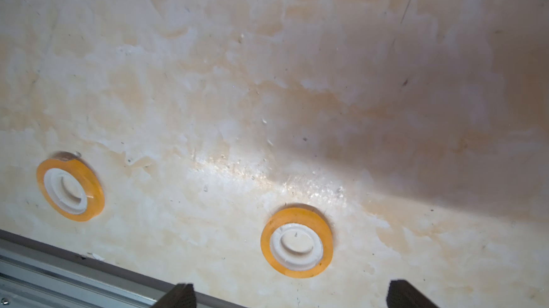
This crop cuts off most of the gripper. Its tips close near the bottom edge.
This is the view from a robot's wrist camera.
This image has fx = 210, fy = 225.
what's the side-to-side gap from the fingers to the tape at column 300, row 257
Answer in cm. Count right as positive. 0.9
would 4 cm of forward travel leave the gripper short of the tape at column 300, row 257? yes
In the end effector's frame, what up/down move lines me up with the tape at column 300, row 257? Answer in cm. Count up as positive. -3.9
